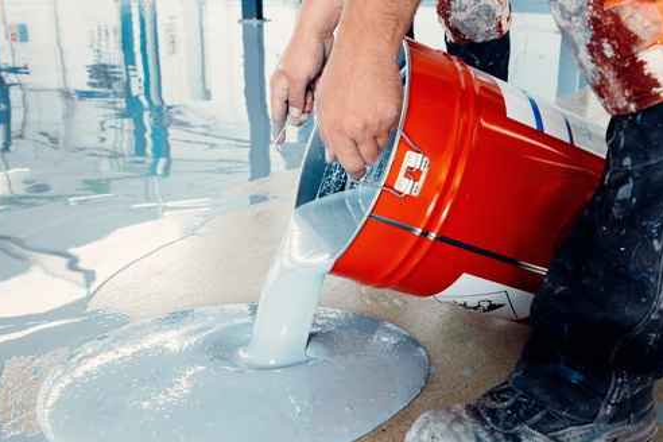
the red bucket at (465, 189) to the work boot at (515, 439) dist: 29.7 cm.
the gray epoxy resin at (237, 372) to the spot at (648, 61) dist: 61.2 cm.
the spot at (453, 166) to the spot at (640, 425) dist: 36.9 cm.
